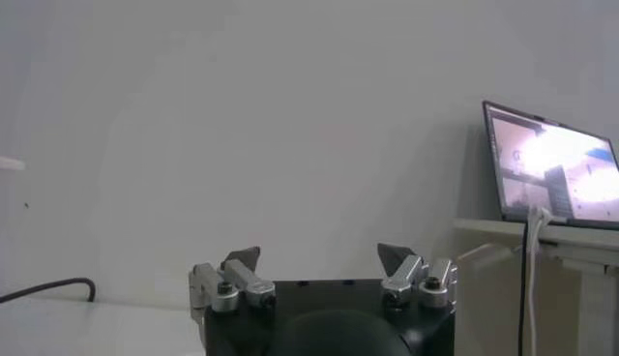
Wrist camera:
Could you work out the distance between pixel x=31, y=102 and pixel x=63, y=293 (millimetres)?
The distance from pixel x=31, y=102 to pixel x=63, y=293 is 295 millimetres.
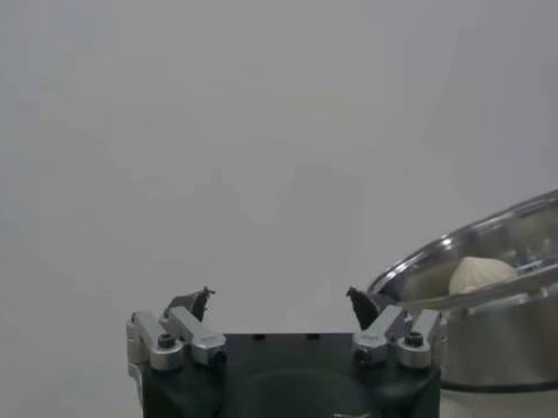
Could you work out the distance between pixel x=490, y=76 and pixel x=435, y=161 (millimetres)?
The distance from pixel x=490, y=76 to pixel x=435, y=161 is 228 millimetres.
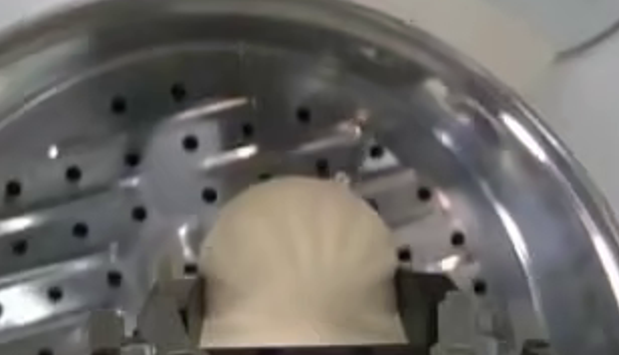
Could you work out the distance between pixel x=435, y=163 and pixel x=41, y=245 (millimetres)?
The distance from pixel x=435, y=163 to pixel x=41, y=245 is 168 millimetres.
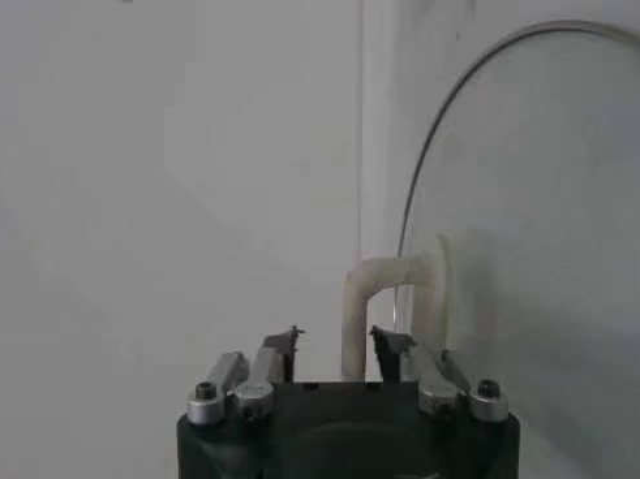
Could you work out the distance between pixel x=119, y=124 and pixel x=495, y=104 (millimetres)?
The distance from pixel x=119, y=124 to pixel x=495, y=104 is 450 millimetres.
